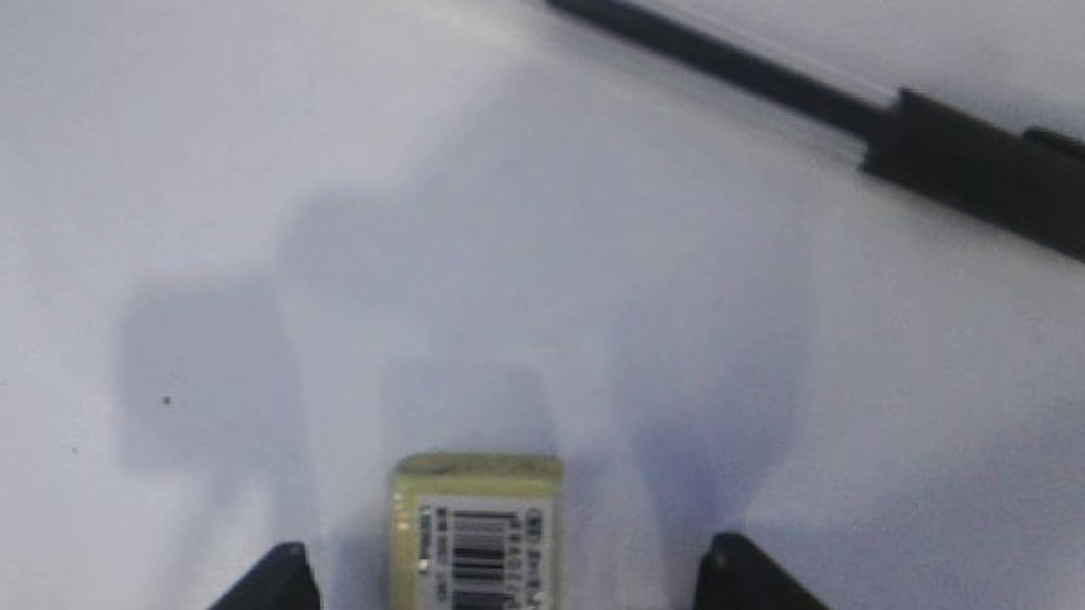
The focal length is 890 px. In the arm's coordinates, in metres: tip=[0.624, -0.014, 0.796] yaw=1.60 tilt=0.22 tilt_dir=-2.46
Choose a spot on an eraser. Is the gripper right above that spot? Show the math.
Eraser: pixel (476, 603)
Going straight down, the gripper lands at: (501, 566)
Error right in the image ≈ -0.003 m
Error up in the image ≈ -0.001 m
Image right, in the arm's axes = (cos(yaw), sin(yaw)) = (cos(1.60), sin(1.60)) = (-0.029, 1.000)
Image up, in the arm's axes = (-sin(yaw), cos(yaw)) = (-1.000, -0.029)
Move = error right * image right + error up * image up = -0.003 * (-0.029, 1.000) + (-0.001) * (-1.000, -0.029) = (0.001, -0.003) m
Goal = tip + move = (0.624, -0.014) + (0.001, -0.003) = (0.625, -0.017) m
Length of the move = sqrt(0.001^2 + (-0.003)^2) = 0.003 m
Lined up (within 0.02 m)? 0.003 < 0.02, so yes
